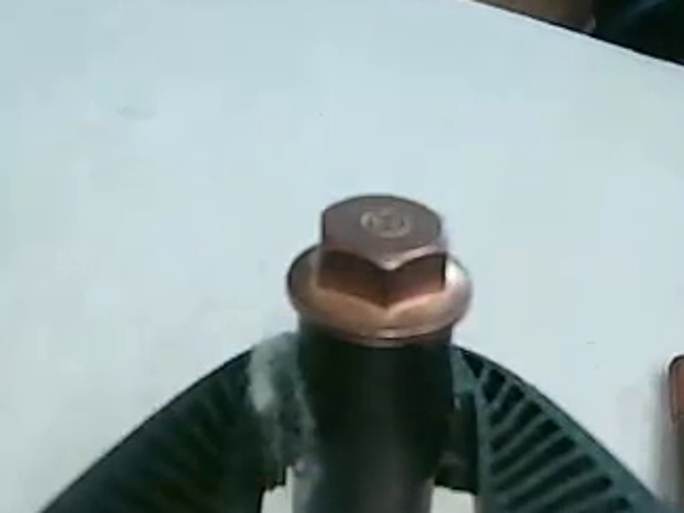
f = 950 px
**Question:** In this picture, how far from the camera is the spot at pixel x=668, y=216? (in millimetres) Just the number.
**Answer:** 380

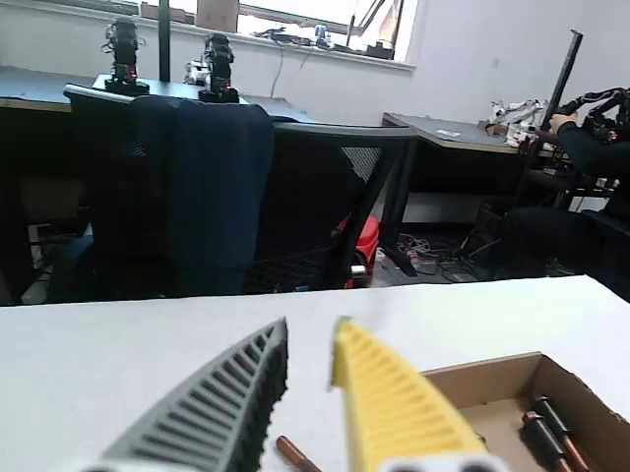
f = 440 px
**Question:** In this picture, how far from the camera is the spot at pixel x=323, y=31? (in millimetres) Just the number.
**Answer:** 2299

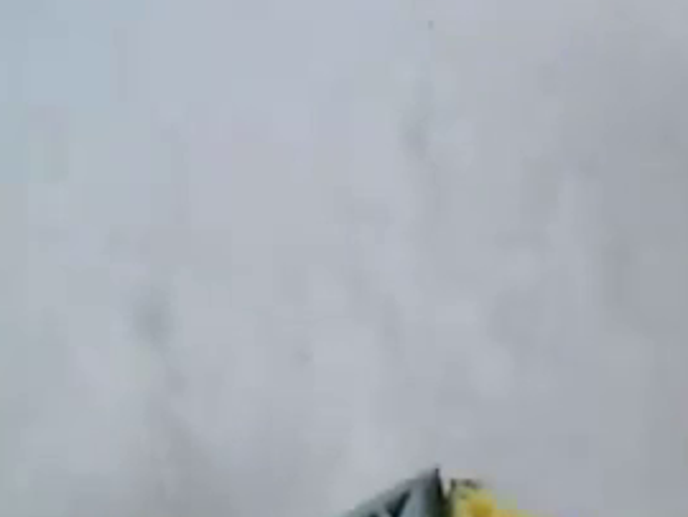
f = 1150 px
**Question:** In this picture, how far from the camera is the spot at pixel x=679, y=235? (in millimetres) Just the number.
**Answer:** 203

